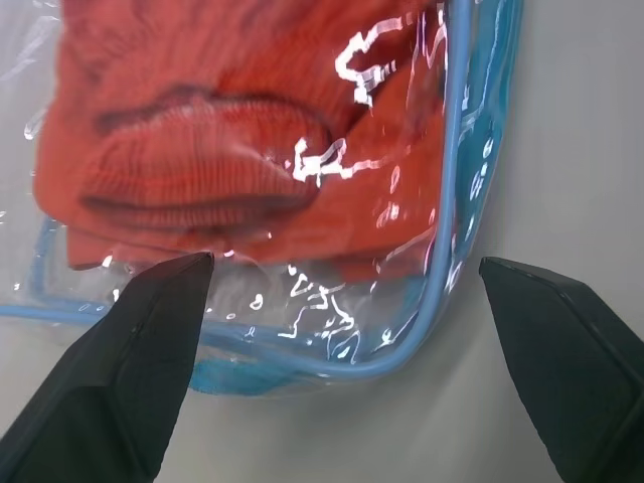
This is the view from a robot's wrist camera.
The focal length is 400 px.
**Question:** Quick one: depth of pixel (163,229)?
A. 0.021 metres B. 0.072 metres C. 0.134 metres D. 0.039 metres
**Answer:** C.

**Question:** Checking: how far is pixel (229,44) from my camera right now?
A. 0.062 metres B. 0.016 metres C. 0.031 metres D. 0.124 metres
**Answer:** D.

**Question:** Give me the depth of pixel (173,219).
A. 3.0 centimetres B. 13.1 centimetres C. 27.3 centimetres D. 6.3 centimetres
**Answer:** B.

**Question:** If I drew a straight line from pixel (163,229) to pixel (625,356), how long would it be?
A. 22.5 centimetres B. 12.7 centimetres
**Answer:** B.

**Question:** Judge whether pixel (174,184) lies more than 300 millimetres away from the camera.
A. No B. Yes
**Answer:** A.

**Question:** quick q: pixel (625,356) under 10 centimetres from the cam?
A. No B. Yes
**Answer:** B.

